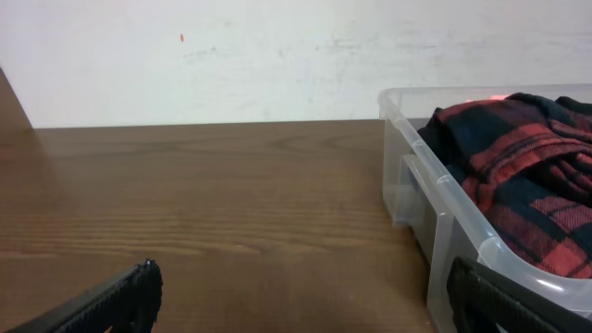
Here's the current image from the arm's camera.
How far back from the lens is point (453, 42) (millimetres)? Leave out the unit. 548
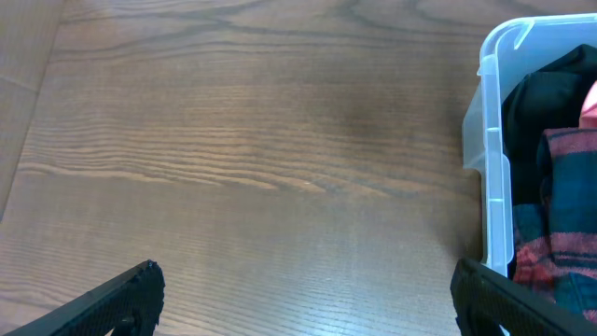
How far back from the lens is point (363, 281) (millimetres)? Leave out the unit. 337
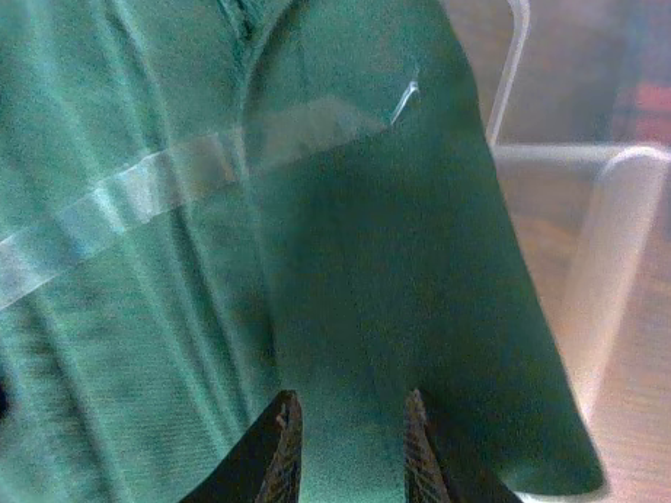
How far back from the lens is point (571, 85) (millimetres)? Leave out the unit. 192
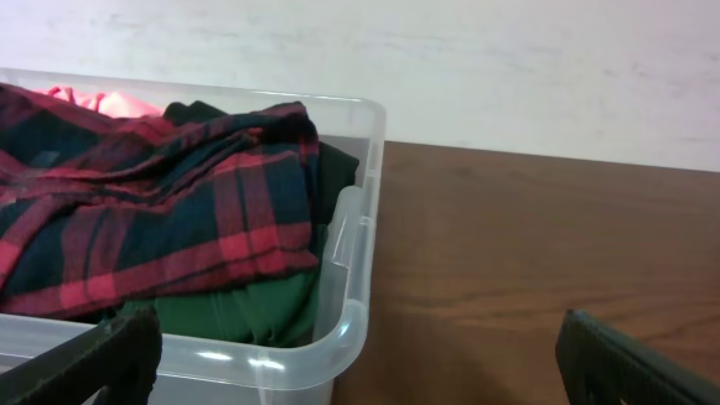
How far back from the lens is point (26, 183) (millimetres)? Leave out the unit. 222
